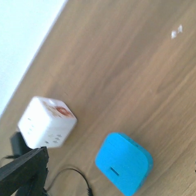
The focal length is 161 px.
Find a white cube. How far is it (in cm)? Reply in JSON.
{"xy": [47, 127], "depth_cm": 21.8}
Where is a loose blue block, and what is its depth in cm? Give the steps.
Pixel: (123, 163)
Edges: (101, 146), (144, 179)
Size in the image = √((144 − 101)² + (179 − 146)²) = 54 px
Physical size ≈ 6.6 cm
Depth = focal length × physical size / size in the image = 161 × 6.6 / 54 = 19.7 cm
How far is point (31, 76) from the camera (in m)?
0.36
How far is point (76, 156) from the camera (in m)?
0.25
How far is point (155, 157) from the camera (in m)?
0.19
